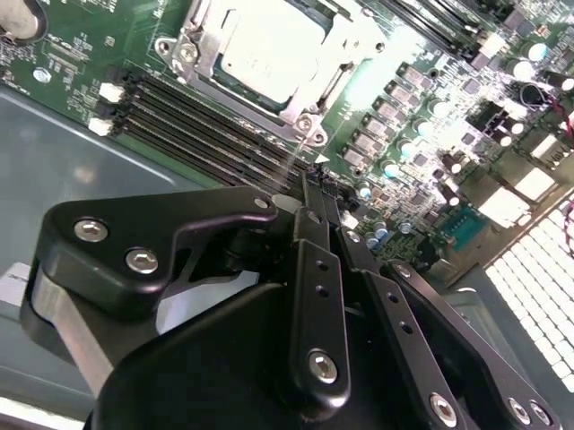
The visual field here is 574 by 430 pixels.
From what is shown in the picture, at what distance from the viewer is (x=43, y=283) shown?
2.75 inches

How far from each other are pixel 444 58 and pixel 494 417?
0.165 meters

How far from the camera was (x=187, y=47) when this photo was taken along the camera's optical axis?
17.4cm

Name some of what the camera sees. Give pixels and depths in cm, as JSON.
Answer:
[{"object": "silver cover", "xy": [210, 31], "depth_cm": 17.0}, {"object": "cpu", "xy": [269, 50], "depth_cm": 17.3}]

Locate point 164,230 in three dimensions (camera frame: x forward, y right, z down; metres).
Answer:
(0.081, -0.028, 0.004)

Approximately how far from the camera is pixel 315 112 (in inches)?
7.60

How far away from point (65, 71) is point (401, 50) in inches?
6.95

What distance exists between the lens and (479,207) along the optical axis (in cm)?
19.2

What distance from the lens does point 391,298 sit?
0.316 ft

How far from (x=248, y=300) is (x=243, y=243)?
29 mm

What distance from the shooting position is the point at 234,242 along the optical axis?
106 mm

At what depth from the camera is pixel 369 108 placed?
0.636 ft

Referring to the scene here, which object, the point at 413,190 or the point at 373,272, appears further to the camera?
the point at 413,190

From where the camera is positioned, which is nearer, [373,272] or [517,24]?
[373,272]

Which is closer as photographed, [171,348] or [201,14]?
[171,348]

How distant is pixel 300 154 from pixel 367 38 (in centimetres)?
7.0

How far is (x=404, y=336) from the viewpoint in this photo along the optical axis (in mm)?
81

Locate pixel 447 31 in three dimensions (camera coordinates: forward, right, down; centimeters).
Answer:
(17.1, 7.8, -8.8)
